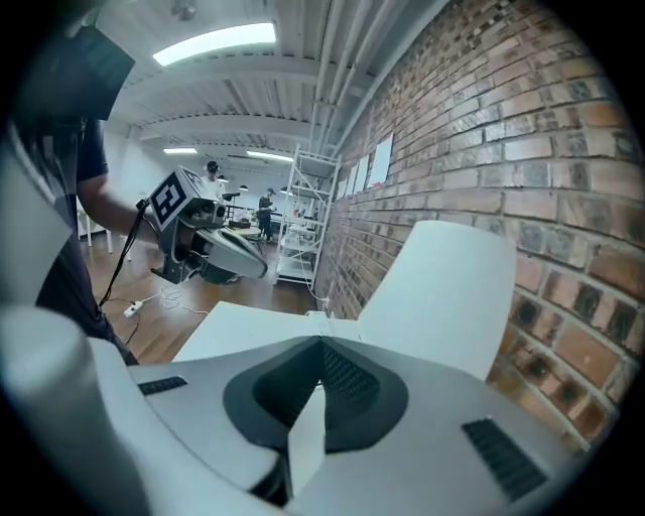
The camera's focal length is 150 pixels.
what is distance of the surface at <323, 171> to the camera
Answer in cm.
229.1 cm
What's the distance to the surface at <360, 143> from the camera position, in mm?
1191 mm
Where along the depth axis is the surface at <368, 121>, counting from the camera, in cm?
103.9 cm
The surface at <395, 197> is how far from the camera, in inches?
23.4 in
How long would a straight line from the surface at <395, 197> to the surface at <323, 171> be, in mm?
2054 mm
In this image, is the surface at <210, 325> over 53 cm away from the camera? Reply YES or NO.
NO
